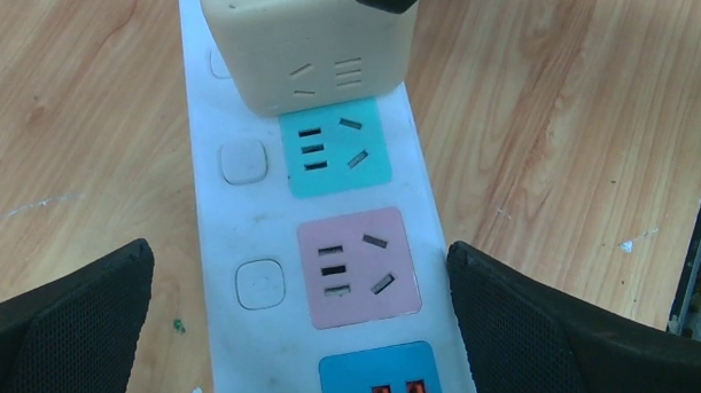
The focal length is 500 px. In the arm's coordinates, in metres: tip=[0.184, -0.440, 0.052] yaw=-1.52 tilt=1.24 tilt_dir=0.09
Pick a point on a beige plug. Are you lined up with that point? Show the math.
Beige plug: at (313, 48)
Going straight down, the gripper lands at: (300, 255)
Error right in the image ≈ 0.007 m
Error up in the image ≈ 0.048 m
Image right, in the arm's axes = (cos(yaw), sin(yaw)) = (cos(-1.52), sin(-1.52)) = (0.051, -0.999)
Image up, in the arm's axes = (-sin(yaw), cos(yaw)) = (0.999, 0.051)
Move = error right · image right + error up · image up = 0.007 · (0.051, -0.999) + 0.048 · (0.999, 0.051) = (0.048, -0.005) m
Target = tip + move = (0.184, -0.440) + (0.048, -0.005) = (0.232, -0.445) m
Length of the move = √(0.048² + (-0.005)²) = 0.048 m
Lined up (within 0.02 m)? 0.048 ≥ 0.02, so no
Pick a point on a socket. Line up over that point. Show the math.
Socket: at (353, 246)
Going straight down, the gripper lands at: (300, 255)
Error right in the image ≈ 0.016 m
Error up in the image ≈ 0.002 m
Image right, in the arm's axes = (cos(yaw), sin(yaw)) = (cos(-1.52), sin(-1.52)) = (0.051, -0.999)
Image up, in the arm's axes = (-sin(yaw), cos(yaw)) = (0.999, 0.051)
Move = error right · image right + error up · image up = 0.016 · (0.051, -0.999) + 0.002 · (0.999, 0.051) = (0.003, -0.016) m
Target = tip + move = (0.184, -0.440) + (0.003, -0.016) = (0.187, -0.456) m
Length of the move = √(0.003² + (-0.016)²) = 0.016 m
Lined up before moving (within 0.02 m)? 0.016 < 0.02, so yes
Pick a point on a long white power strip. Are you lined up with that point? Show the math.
Long white power strip: at (343, 383)
Going straight down, the gripper lands at: (300, 255)
Error right in the image ≈ 0.013 m
Error up in the image ≈ -0.038 m
Image right, in the arm's axes = (cos(yaw), sin(yaw)) = (cos(-1.52), sin(-1.52)) = (0.051, -0.999)
Image up, in the arm's axes = (-sin(yaw), cos(yaw)) = (0.999, 0.051)
Move = error right · image right + error up · image up = 0.013 · (0.051, -0.999) + (-0.038) · (0.999, 0.051) = (-0.037, -0.015) m
Target = tip + move = (0.184, -0.440) + (-0.037, -0.015) = (0.147, -0.455) m
Length of the move = √((-0.037)² + (-0.015)²) = 0.040 m
Lined up (within 0.02 m)? 0.040 ≥ 0.02, so no
